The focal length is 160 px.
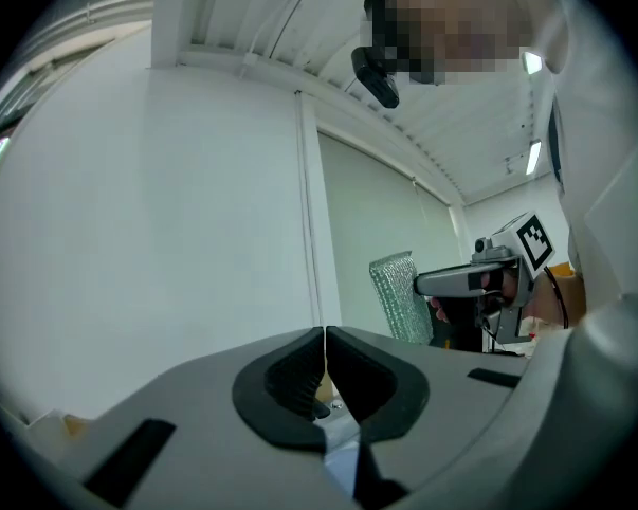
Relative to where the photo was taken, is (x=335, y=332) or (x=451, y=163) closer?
(x=335, y=332)

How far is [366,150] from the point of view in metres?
1.378

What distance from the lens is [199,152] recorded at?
0.505 m

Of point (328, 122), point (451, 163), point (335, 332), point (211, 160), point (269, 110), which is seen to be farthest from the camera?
point (451, 163)

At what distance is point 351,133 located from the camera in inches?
48.75

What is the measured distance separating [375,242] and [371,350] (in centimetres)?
118.9

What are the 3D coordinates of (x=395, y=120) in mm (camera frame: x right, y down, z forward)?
(846, -1502, 1350)

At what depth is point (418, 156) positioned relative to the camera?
1.762 metres

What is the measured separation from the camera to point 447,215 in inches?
101.25

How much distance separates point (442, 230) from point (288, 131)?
263.8 cm

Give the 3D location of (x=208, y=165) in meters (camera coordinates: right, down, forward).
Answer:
(-0.447, -0.361, 0.521)

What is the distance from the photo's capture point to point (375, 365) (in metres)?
0.063

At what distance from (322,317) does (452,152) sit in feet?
9.425

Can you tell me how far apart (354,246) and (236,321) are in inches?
32.56

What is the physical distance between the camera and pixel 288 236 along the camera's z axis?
64.8 centimetres

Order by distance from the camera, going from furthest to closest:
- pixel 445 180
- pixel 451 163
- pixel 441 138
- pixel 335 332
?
1. pixel 445 180
2. pixel 451 163
3. pixel 441 138
4. pixel 335 332

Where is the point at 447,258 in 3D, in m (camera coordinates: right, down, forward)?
(1.948, 0.064, 2.049)

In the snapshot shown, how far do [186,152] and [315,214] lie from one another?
62.7cm

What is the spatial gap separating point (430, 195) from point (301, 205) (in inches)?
99.79

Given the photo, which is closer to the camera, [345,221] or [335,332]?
[335,332]

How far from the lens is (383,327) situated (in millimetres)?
1054

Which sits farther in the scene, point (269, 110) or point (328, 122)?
point (328, 122)

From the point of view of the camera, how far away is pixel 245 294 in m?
0.517
